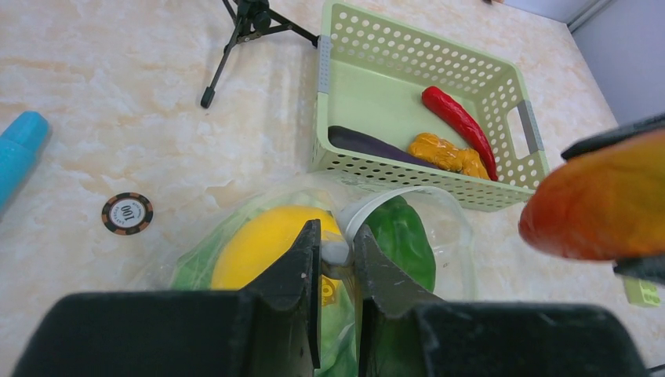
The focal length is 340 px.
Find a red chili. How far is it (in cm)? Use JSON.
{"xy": [439, 102], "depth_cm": 47.3}
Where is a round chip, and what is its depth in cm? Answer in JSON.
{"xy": [128, 207], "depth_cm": 30.1}
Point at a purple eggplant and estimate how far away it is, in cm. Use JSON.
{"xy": [347, 139], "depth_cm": 36.5}
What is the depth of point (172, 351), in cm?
3.1
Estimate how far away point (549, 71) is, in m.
0.69
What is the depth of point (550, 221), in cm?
15.1
